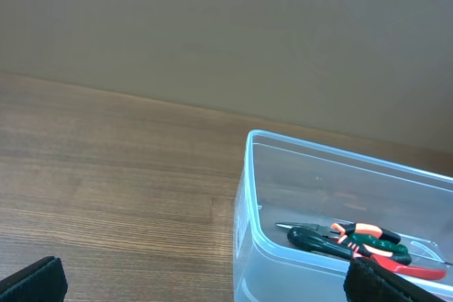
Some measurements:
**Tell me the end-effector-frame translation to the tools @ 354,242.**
178 mm right, 170 mm down, 213 mm forward

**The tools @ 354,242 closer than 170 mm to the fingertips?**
no

